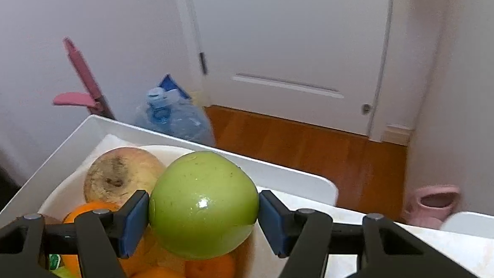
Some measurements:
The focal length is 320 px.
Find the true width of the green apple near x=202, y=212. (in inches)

Maybe 1.8 in.

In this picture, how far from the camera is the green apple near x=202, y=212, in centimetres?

About 11.7 cm.

